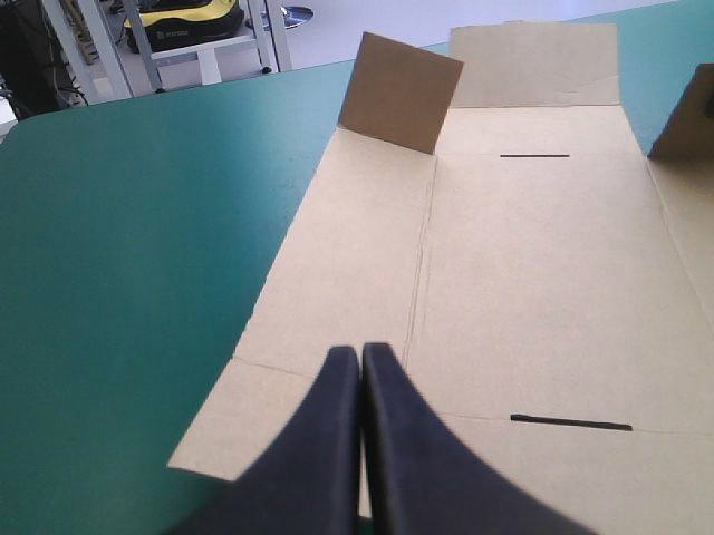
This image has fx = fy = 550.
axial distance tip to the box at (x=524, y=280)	0.21 m
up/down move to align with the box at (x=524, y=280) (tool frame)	down 0.07 m
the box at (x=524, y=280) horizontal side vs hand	right
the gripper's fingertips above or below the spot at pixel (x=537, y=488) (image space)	above
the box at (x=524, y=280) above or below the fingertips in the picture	above
